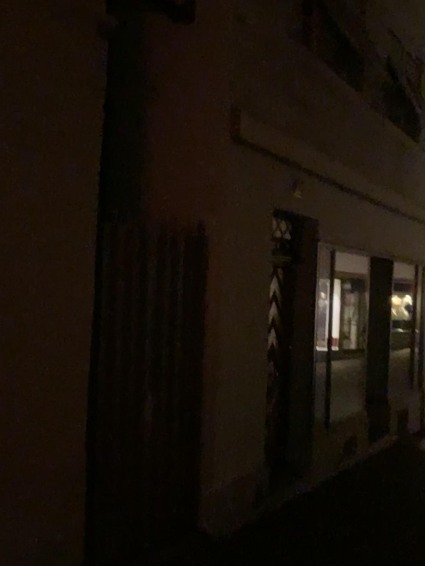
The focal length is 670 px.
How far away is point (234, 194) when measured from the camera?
473 centimetres

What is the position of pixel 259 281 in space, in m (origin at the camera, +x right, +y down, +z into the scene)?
(0.35, -0.01, 4.98)

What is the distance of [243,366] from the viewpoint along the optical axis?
16.1 ft

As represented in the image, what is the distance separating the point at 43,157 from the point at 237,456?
2704 millimetres

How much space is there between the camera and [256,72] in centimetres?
476

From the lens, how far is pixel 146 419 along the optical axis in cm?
414

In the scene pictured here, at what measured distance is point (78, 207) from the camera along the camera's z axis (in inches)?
136

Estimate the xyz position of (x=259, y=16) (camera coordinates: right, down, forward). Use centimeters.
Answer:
(33, -187, 475)

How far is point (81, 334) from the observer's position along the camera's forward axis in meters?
3.51

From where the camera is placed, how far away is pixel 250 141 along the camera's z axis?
15.6ft

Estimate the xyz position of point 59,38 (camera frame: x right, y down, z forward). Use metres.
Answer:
(-0.74, -1.18, 3.27)

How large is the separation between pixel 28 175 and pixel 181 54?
80.9 inches

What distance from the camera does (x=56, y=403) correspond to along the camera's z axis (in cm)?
337

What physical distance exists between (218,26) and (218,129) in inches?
28.2

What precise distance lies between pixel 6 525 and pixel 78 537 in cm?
52

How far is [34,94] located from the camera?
10.3ft
